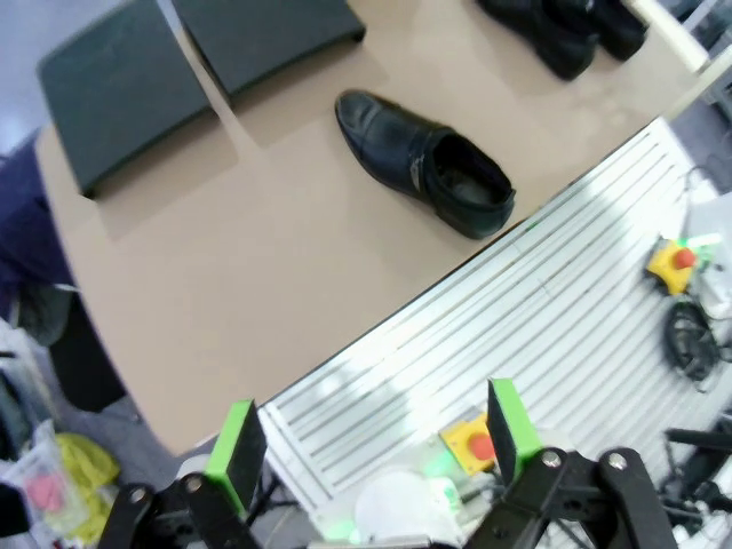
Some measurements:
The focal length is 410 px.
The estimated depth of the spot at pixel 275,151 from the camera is 21.0 in.
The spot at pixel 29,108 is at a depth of 53.5 in.
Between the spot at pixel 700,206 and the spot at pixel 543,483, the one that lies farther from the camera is the spot at pixel 700,206.
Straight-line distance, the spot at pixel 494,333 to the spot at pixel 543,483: 23.1 in.
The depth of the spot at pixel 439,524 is 18.2 in.
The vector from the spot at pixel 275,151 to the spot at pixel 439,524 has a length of 21.1 in.
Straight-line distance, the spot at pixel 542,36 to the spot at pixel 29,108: 82.4 in.
